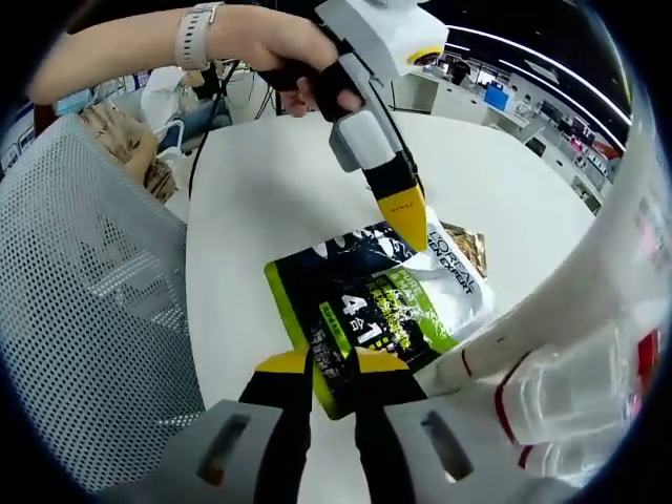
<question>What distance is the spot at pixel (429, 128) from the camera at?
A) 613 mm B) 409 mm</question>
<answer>B</answer>
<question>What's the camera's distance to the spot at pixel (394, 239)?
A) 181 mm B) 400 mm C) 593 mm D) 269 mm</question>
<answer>A</answer>
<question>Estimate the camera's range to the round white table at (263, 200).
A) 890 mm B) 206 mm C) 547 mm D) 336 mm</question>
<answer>B</answer>
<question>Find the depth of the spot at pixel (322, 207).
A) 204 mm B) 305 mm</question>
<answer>A</answer>
